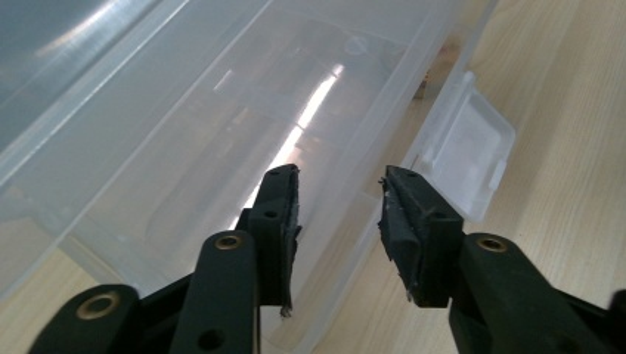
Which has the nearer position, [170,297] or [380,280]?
[170,297]

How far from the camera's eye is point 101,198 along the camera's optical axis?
0.286m

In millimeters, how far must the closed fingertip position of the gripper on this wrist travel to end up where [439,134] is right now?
79

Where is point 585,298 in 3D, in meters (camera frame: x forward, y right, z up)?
(0.205, 0.175, -0.078)

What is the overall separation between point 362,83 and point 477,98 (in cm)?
14.4

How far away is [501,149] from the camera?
0.593ft

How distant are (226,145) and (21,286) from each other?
0.207m

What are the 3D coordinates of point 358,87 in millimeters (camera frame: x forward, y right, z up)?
(303, 42, 85)

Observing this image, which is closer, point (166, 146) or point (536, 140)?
point (536, 140)

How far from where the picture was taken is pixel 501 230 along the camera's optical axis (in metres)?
0.231

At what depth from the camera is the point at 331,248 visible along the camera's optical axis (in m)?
0.243

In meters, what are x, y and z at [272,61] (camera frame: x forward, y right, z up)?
(0.328, -0.042, 0.119)

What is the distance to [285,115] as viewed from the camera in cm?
29.9

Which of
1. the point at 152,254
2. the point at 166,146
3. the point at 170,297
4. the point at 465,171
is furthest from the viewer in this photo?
the point at 166,146

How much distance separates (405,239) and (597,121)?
0.280 metres

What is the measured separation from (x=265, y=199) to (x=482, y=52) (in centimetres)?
31.2

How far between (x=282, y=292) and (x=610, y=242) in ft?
0.832

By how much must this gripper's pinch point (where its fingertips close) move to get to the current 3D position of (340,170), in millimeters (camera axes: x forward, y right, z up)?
(157, 13, 13)

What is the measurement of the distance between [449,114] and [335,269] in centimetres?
13.4

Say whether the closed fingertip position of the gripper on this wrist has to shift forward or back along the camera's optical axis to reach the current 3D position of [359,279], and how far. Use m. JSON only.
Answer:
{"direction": "forward", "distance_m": 0.116}

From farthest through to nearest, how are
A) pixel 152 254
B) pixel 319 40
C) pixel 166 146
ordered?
pixel 319 40, pixel 166 146, pixel 152 254

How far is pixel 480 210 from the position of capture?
17.5 centimetres

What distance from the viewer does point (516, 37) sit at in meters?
0.309

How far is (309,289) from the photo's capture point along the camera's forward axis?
232 mm

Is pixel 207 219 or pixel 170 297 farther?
pixel 207 219

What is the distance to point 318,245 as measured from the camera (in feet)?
0.805

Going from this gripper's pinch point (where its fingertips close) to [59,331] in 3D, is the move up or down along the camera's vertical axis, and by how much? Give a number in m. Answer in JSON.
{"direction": "down", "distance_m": 0.017}
